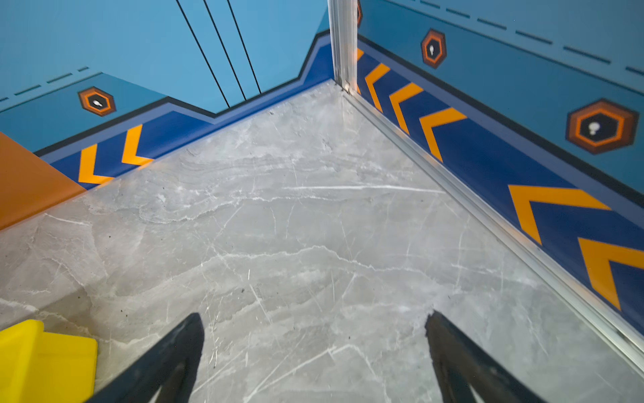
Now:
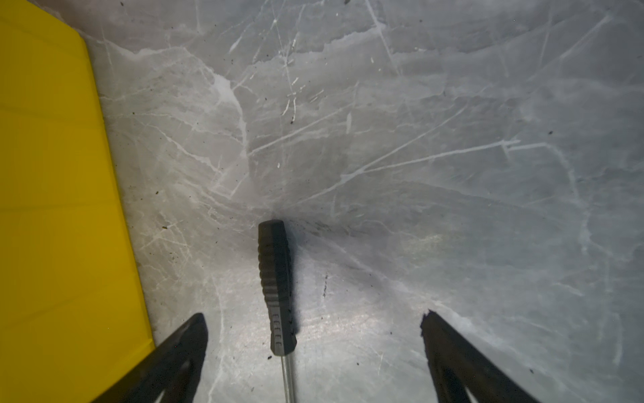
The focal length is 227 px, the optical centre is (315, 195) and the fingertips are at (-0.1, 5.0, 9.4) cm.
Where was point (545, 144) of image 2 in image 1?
[349, 345]
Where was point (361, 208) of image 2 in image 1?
out of view
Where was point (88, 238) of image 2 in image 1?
out of view
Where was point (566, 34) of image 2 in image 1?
[341, 285]
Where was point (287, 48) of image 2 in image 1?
[213, 321]
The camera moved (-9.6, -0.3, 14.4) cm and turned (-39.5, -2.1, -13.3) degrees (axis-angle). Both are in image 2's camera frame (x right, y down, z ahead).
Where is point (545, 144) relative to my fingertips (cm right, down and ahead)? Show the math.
Same point in image 1: (349, 345)
Lens distortion: small
Corrected for the turn = (349, 345) rotated by (39.5, 2.1, 13.3) degrees = (338, 176)
Parallax in x = 338 - 545 = -207 px
Pixels from centre = 338 - 315 = 23 px
Depth = (focal length * move right - pixels from centre * move ahead) / parallax = (227 * (-9.6) - 23 * 14.4) / (-207) = (-2179.2 - 331.2) / (-207) = -2510.4 / (-207) = 12.1 cm
Right of the camera ~ 12.4 cm
Down from the camera ~ -2.6 cm
Offset = (right, down, depth) - fingertips = (12.4, -2.6, 12.1) - (-0.1, 5.0, 9.4) = (12.5, -7.6, 2.7) cm
Between the fingers? no
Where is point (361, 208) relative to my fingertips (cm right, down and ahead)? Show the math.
Same point in image 1: out of view, so can't triangulate
Depth ~ 13.7 cm
Right of the camera = (x - centre x) * depth / focal length = (361 - 315) * 13.7 / 227 = 2.8 cm
Down from the camera = (y - centre y) * depth / focal length = (208 - 195) * 13.7 / 227 = 0.8 cm
Offset = (right, down, depth) - fingertips = (2.8, 0.8, 13.7) - (-0.1, 5.0, 9.4) = (2.9, -4.2, 4.3) cm
Between the fingers? no
